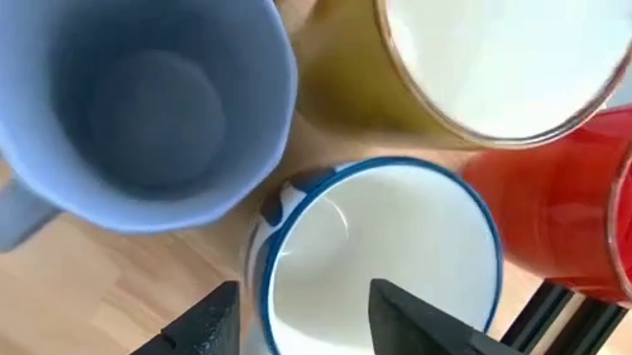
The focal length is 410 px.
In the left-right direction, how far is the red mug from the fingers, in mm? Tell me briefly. Just about 113 mm to the right.
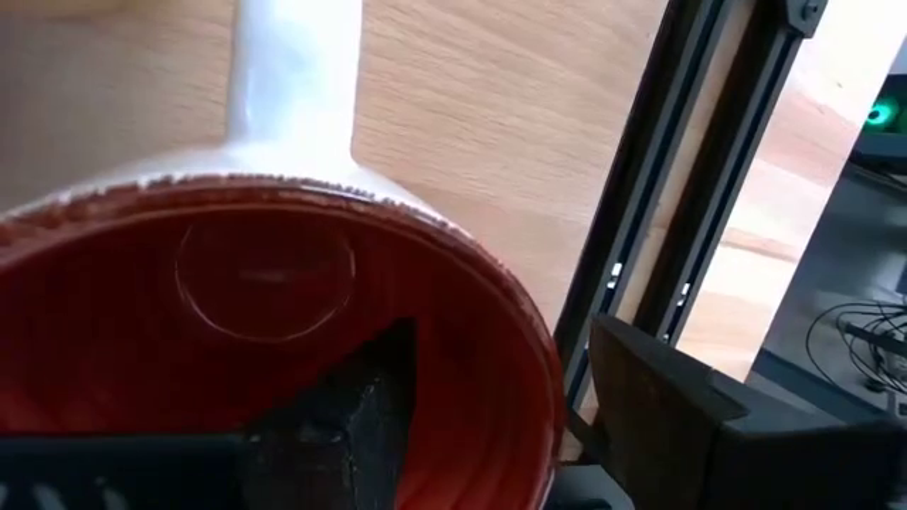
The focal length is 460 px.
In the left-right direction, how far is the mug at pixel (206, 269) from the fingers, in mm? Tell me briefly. Just about 78 mm to the left.
